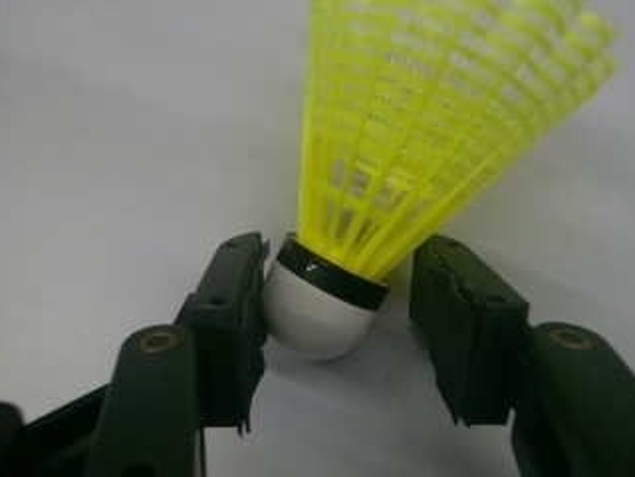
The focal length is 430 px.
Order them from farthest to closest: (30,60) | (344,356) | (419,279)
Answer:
(30,60) > (344,356) > (419,279)

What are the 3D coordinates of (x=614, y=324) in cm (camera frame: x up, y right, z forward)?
(-2.1, 7.2, 10.6)

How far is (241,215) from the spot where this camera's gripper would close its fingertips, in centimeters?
3.0

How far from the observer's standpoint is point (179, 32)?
13.7cm

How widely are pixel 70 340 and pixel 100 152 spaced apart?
0.056 m

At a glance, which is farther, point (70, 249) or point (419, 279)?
point (70, 249)

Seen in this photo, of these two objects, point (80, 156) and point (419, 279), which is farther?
point (80, 156)

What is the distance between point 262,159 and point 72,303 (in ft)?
0.220

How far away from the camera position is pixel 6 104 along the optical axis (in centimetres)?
13.6

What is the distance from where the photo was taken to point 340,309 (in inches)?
3.13

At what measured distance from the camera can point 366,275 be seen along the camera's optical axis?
81 millimetres

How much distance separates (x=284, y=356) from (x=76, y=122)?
0.320ft

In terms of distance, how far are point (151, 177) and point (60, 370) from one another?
0.059 meters

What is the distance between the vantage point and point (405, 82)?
70mm

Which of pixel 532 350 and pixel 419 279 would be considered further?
pixel 419 279

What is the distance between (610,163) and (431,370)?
0.072 m

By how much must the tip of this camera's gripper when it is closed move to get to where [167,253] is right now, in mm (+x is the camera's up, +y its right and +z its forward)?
(2, -47, 7)

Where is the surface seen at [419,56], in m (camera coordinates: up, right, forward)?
(0.029, 0.016, 0.068)

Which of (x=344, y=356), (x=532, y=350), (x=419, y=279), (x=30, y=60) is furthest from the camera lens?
(x=30, y=60)

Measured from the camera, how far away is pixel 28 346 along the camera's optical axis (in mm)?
116

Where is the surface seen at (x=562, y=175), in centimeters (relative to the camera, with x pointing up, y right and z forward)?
(1.7, 6.5, 11.6)

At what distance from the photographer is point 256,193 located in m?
0.122

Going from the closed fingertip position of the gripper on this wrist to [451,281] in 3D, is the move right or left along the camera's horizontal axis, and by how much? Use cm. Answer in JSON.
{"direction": "right", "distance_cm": 1.8}

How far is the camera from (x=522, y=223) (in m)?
0.114

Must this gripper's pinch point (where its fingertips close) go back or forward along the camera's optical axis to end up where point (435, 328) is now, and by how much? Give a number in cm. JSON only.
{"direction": "back", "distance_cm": 3.0}

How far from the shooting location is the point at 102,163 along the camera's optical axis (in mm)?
128

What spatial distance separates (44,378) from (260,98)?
0.100m
